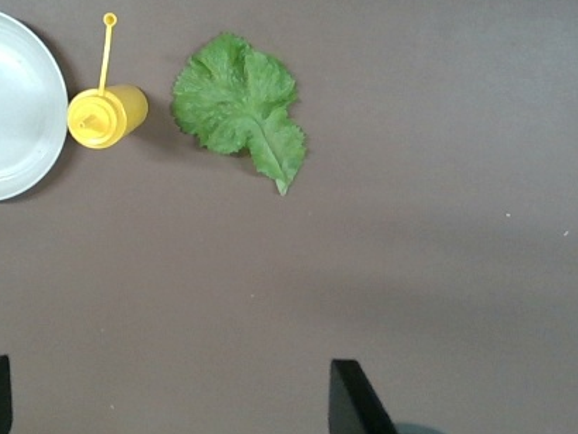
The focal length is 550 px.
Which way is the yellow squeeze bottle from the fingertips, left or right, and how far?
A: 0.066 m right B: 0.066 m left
B
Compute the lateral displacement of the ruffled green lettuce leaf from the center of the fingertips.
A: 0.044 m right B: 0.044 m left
A
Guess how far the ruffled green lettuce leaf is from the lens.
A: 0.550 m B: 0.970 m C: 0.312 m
A
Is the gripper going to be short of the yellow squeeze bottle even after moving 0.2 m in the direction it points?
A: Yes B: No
A
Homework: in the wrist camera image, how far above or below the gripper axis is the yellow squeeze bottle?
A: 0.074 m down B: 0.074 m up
B
